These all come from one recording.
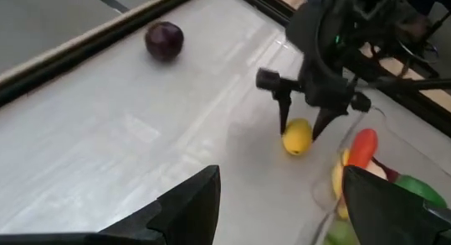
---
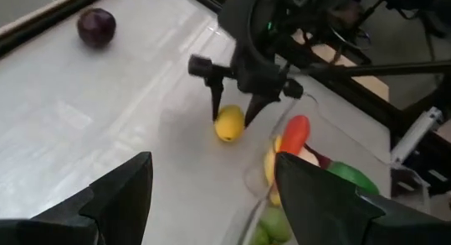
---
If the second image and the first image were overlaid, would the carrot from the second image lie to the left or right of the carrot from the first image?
left
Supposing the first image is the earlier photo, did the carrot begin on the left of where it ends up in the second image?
no
